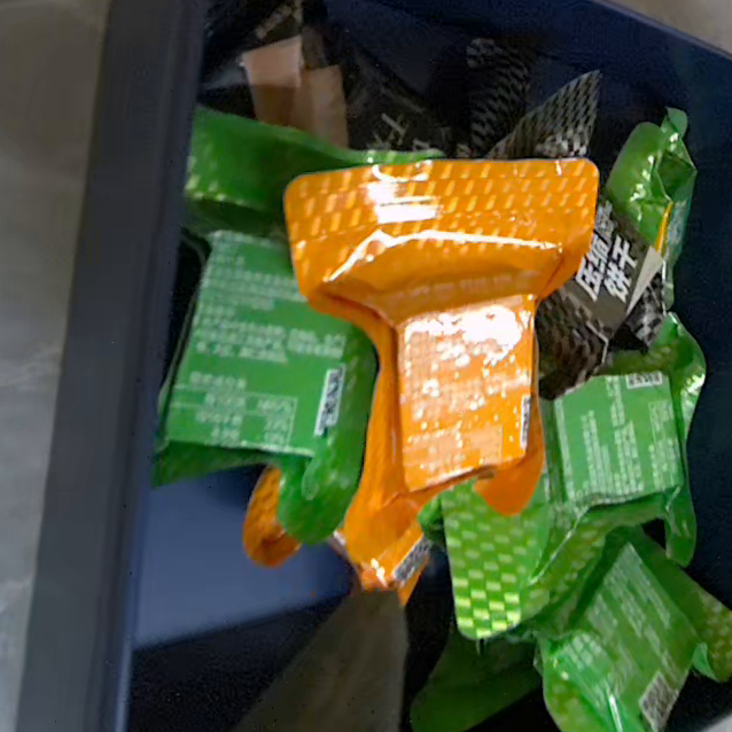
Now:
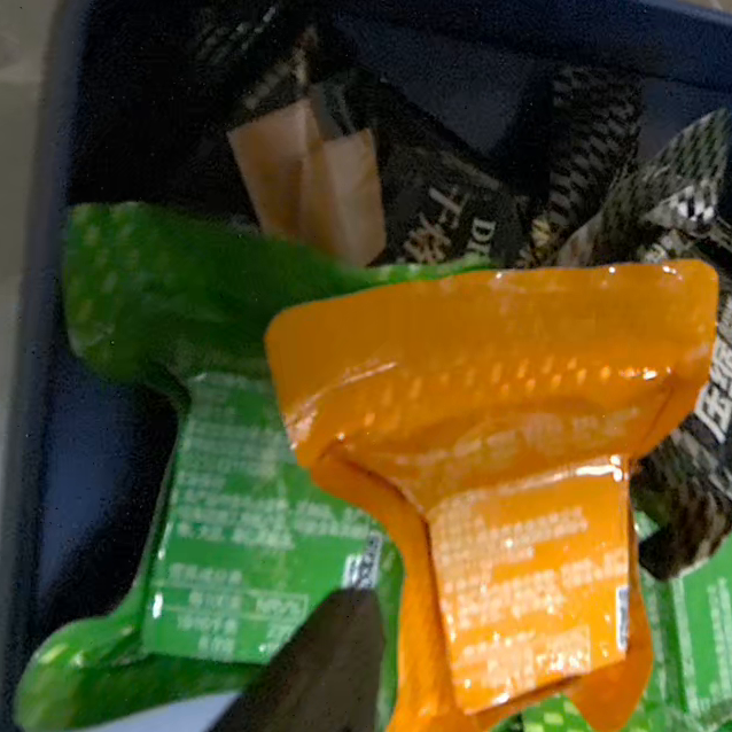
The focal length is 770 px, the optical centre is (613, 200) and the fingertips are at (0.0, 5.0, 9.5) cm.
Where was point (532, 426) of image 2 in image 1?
[466, 274]
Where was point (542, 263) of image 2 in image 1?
[475, 159]
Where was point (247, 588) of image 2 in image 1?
[250, 391]
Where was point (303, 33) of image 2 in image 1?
out of view
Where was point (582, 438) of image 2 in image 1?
[500, 286]
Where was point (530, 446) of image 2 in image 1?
[464, 288]
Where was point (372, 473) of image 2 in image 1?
[352, 300]
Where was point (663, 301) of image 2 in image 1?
[560, 190]
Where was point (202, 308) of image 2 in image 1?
[221, 181]
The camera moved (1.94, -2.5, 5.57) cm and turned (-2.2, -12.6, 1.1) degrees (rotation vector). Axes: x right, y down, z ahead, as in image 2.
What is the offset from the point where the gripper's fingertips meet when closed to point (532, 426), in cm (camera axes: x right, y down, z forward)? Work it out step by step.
Same point in image 1: (466, 274)
Lens distortion: small
With the camera's turn undone = (466, 274) rotated by (2.2, 12.6, -1.1) degrees = (638, 244)
Parallax in y = 244 - 426 = -182 px
Pixels from centre = 244 - 200 = 44 px
Depth = (focal length * move down - pixels from centre * move ahead) / parallax = (770 * (-2.5) - 44 * 5.57) / (-182) = (-1925 - 245.08) / (-182) = -2170.08 / (-182) = 11.9 cm
Right of the camera ≈ -1.3 cm
Down from the camera ≈ 3.3 cm
From the fingertips = (right, down, depth) - fingertips = (-1.3, 3.3, 11.9) - (0.0, 5.0, 9.5) = (-1.3, -1.7, 2.4) cm
Between the fingers? no
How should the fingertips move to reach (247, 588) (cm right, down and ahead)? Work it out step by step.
Same point in image 1: (250, 391)
Lens distortion: small
With the camera's turn undone = (250, 391) rotated by (2.2, 12.6, -1.1) degrees = (445, 352)
Parallax in y = 352 - 588 = -236 px
Pixels from centre = 352 - 200 = 152 px
Depth = (focal length * move down - pixels from centre * move ahead) / parallax = (770 * (-2.5) - 152 * 5.57) / (-236) = (-1925 - 846.64) / (-236) = -2771.64 / (-236) = 11.7 cm
Right of the camera ≈ -5.6 cm
Down from the camera ≈ 5.5 cm
From the fingertips = (right, down, depth) - fingertips = (-5.6, 5.5, 11.7) - (0.0, 5.0, 9.5) = (-5.6, 0.5, 2.2) cm
Between the fingers? no
